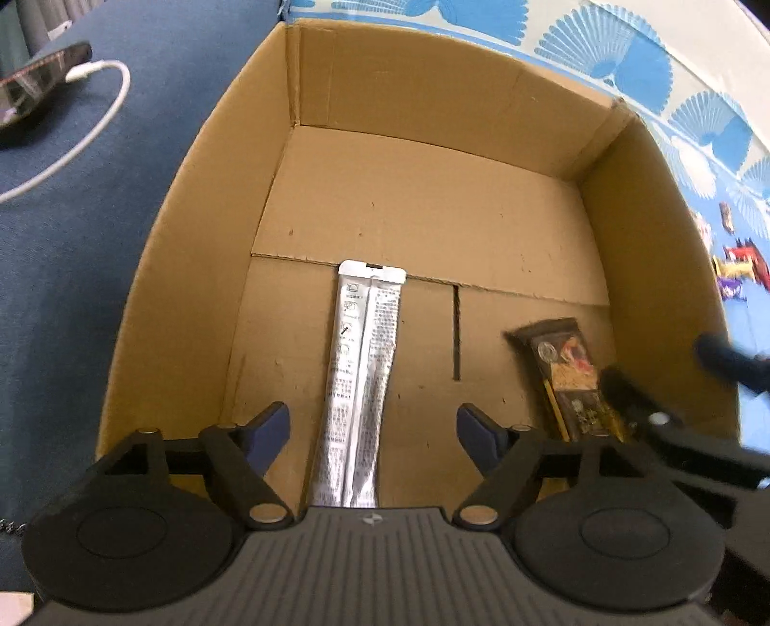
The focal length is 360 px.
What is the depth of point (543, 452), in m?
0.087
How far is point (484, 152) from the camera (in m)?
0.270
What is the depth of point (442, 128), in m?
0.254
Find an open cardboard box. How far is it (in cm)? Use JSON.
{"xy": [433, 92], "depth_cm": 22.3}
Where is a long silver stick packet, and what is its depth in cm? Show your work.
Location: (359, 381)
Opposite edges: (327, 382), (386, 390)
Span in pixels = sqrt((386 - 327)^2 + (390 - 382)^2) = 60 px
True span: about 3.1 cm
Depth = focal length * true span / span in pixels = 360 * 3.1 / 60 = 18.6 cm
